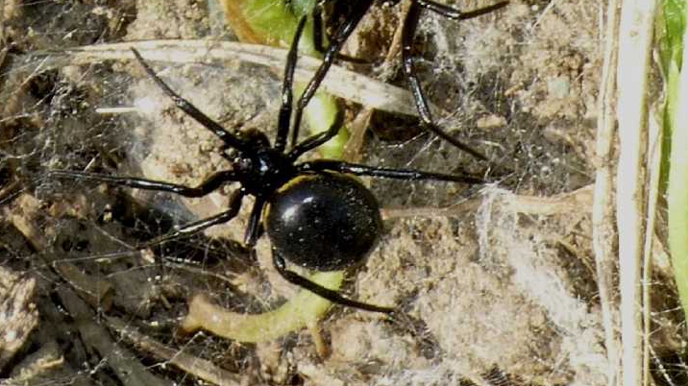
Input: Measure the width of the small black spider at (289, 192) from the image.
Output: 1.6cm
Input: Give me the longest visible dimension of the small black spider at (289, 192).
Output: 2.7cm
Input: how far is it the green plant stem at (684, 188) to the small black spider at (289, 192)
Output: 2.7cm
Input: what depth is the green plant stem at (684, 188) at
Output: 10.6cm
